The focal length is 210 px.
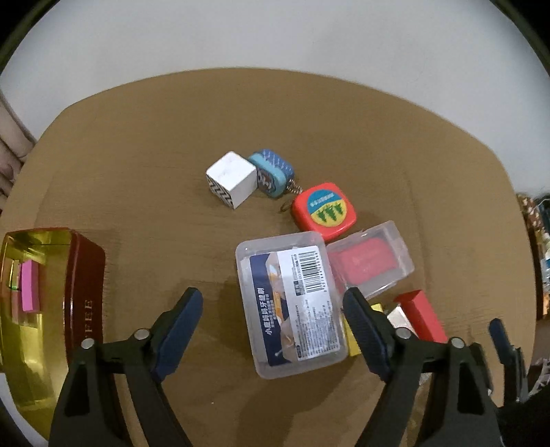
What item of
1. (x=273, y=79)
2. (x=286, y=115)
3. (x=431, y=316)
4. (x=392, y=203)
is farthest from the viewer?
(x=273, y=79)

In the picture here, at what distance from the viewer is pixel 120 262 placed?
0.15 metres

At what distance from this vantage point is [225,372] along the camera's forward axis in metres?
0.12

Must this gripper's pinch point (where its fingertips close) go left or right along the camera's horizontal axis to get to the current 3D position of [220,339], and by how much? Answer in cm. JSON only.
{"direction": "left", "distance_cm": 3.8}

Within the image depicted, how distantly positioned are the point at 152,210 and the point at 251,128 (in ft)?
0.45

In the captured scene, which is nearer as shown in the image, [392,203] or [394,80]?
[392,203]

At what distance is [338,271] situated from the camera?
14.1 cm

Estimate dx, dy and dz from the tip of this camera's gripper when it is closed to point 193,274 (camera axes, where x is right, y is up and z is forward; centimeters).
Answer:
(-6.1, 0.4, 2.1)

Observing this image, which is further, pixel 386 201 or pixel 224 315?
pixel 386 201

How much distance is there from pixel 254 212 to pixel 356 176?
112 mm

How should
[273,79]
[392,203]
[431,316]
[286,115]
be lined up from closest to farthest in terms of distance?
[431,316]
[392,203]
[286,115]
[273,79]

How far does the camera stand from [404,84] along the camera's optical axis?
270 mm

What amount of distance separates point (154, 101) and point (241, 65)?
0.16 metres

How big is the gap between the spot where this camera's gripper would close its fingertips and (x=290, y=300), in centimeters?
2.4

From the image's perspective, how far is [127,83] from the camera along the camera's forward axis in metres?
0.27

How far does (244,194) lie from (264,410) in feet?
0.56

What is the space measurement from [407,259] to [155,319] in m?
0.20

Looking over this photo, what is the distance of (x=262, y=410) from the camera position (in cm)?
11.4

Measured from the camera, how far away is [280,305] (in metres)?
0.11

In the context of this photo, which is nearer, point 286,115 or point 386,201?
point 386,201

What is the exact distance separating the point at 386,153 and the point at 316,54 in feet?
0.71

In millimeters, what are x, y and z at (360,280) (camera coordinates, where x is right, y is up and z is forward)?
(60, -33, 136)

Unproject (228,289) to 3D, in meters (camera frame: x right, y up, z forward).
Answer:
(-0.034, -0.041, 0.149)

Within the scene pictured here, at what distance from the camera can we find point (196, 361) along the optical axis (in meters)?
0.13

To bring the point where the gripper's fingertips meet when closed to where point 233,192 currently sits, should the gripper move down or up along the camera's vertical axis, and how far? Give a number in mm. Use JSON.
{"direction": "up", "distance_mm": 65}

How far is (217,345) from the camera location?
133 mm

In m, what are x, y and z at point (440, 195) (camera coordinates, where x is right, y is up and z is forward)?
(0.212, 0.048, 0.205)
